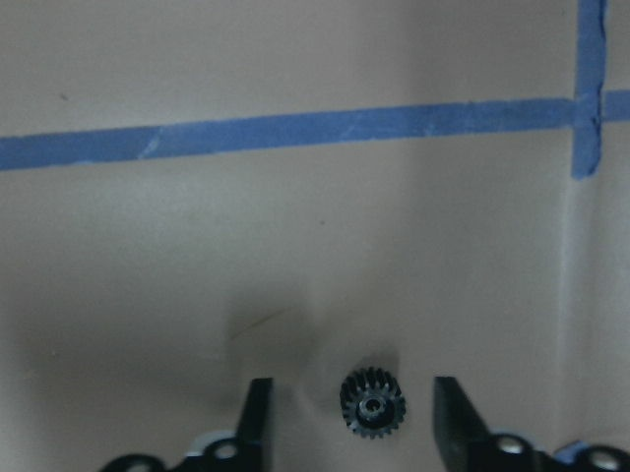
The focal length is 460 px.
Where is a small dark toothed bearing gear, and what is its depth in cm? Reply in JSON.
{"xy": [372, 400], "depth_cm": 16.0}
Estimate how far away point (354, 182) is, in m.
0.15
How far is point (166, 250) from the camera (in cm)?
14.9
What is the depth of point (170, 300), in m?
0.15
